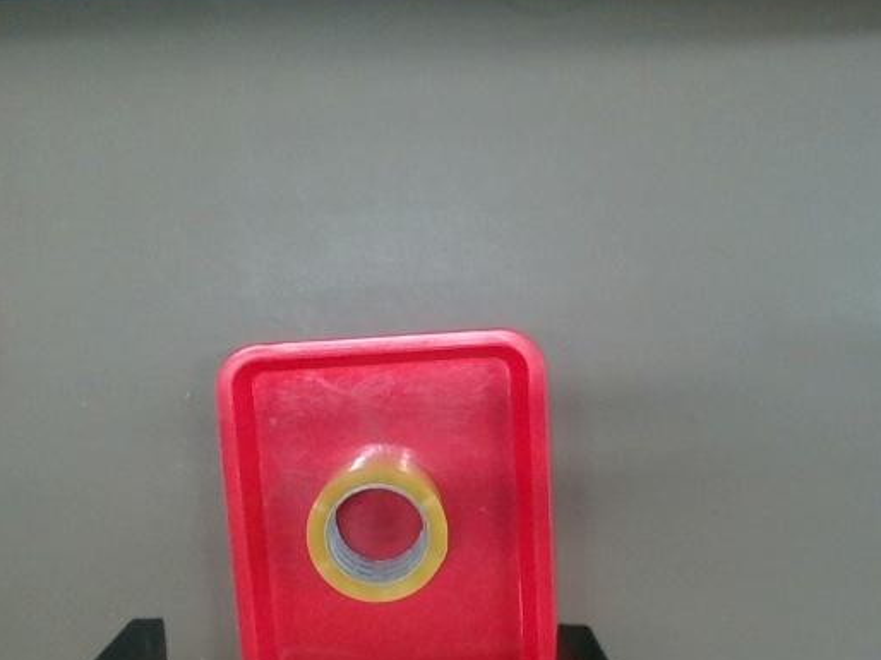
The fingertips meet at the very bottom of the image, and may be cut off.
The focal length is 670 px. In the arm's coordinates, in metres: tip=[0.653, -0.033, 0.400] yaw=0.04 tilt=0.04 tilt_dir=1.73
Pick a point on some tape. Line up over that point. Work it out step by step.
Tape: pixel (369, 580)
Going straight down, the gripper lands at: (396, 434)
Gap right in the image ~ -0.023 m
Gap up in the image ~ -0.112 m
Image right, in the arm's axes = (cos(yaw), sin(yaw)) = (cos(0.04), sin(0.04)) = (0.999, 0.040)
Image up, in the arm's axes = (-sin(yaw), cos(yaw)) = (-0.040, 0.999)
Move = gap right * image right + gap up * image up = -0.023 * (0.999, 0.040) + (-0.112) * (-0.040, 0.999) = (-0.018, -0.113) m
Target = tip + move = (0.653, -0.033) + (-0.018, -0.113) = (0.635, -0.146) m
Length of the move = sqrt((-0.018)**2 + (-0.113)**2) = 0.114 m
Lined up already (within 0.02 m)? 0.114 >= 0.02, so no
